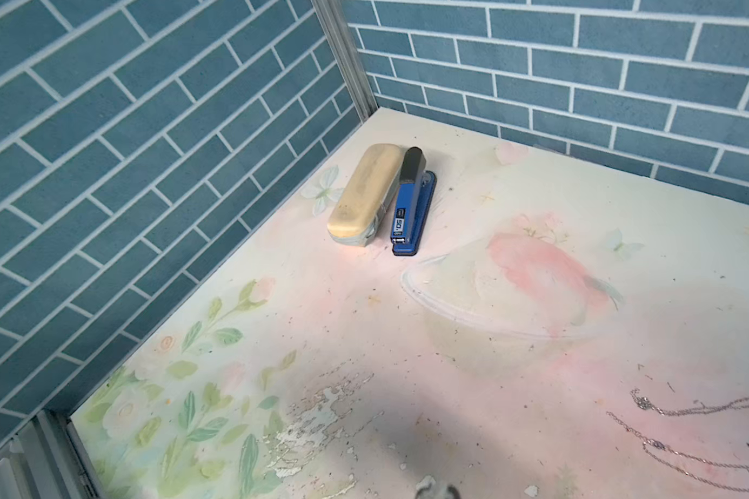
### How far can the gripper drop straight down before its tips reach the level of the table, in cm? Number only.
28.9

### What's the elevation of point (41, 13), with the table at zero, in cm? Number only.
31.4

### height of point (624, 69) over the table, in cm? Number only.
11.9

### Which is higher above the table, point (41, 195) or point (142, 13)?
point (142, 13)

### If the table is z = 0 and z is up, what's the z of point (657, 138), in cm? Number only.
4.3

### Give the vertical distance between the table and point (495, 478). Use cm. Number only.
0.0

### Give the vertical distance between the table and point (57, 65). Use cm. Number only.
27.5

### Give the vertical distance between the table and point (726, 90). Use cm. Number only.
11.2

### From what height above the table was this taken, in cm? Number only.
39.4

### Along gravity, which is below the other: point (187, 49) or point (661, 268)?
point (661, 268)

